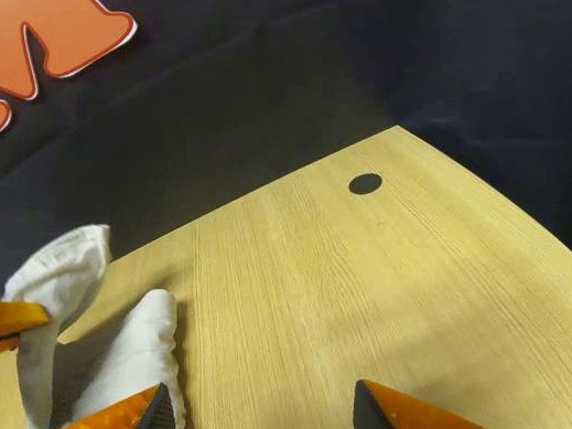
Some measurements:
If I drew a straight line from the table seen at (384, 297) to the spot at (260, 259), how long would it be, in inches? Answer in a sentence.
As the crow flies, the table seen at (384, 297) to the spot at (260, 259) is 7.9 in.

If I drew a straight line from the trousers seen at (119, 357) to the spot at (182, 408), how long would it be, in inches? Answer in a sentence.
As the crow flies, the trousers seen at (119, 357) to the spot at (182, 408) is 4.3 in.

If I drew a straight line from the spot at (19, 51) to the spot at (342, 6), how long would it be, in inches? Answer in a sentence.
As the crow flies, the spot at (19, 51) to the spot at (342, 6) is 18.6 in.

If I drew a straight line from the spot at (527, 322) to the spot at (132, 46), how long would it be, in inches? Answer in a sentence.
As the crow flies, the spot at (527, 322) to the spot at (132, 46) is 23.3 in.

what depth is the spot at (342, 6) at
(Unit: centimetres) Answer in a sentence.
The camera is separated from the spot at (342, 6) by 43.2 cm.

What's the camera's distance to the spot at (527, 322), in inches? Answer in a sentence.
The estimated depth of the spot at (527, 322) from the camera is 10.2 in.

